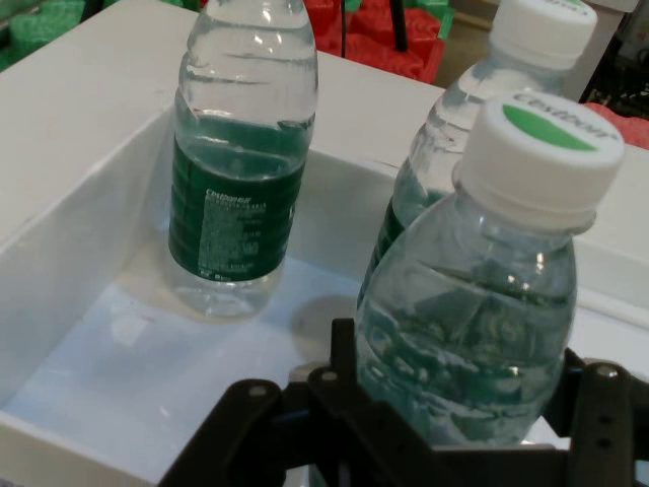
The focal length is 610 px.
### Of the two, the point at <608, 92> and the bin floor at <122, 335>, which is closest to the camera?
the bin floor at <122, 335>

### Which has the larger distance to the camera, the point at <91, 399> or the point at <149, 245>?
the point at <149, 245>

### So how far away from us is the point at <192, 377> in this picture?
11.5 in

### i need the depth for the point at <282, 102>
9.7 in

### Checking: how far is the point at <282, 67> from my camera right now?
9.5 in

